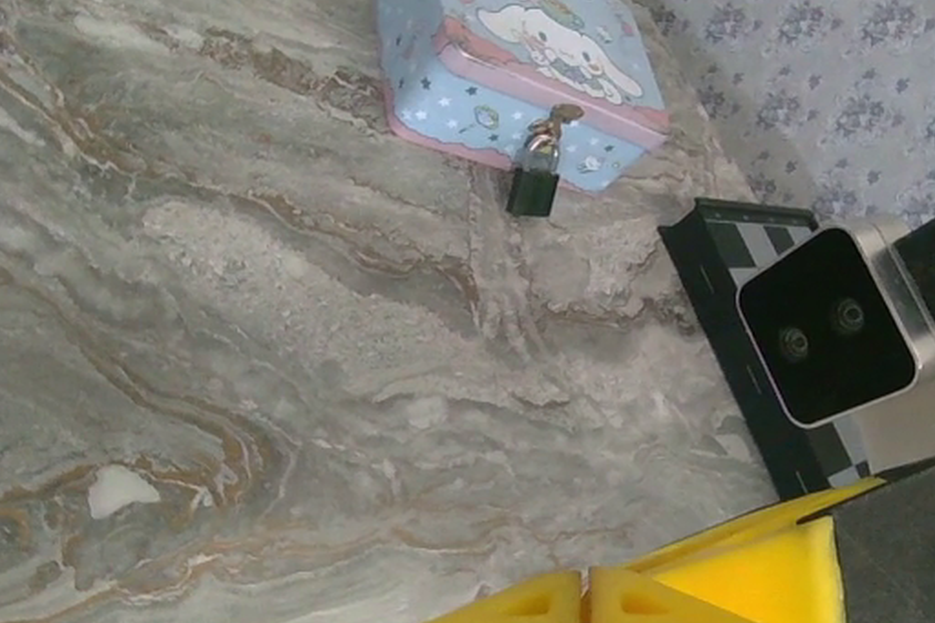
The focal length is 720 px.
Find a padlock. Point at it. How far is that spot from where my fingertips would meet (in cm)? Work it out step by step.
Where the fingertips would meet: pixel (581, 610), depth: about 9.3 cm
Padlock: pixel (535, 174), depth: about 44.3 cm
Forward = object depth - fingertip depth = 44.3 - 9.3 = 35.0 cm
Right of the fingertips: about -2.3 cm
Down from the fingertips: about -13.8 cm
Distance = sqrt(forward^2 + right^2 + down^2) = sqrt(35.0^2 + (-2.3)^2 + (-13.8)^2) = 37.7 cm
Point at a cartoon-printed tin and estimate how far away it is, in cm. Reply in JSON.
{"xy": [499, 37], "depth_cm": 39.9}
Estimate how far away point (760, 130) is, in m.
0.771
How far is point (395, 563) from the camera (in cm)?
30.3
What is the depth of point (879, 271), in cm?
16.0
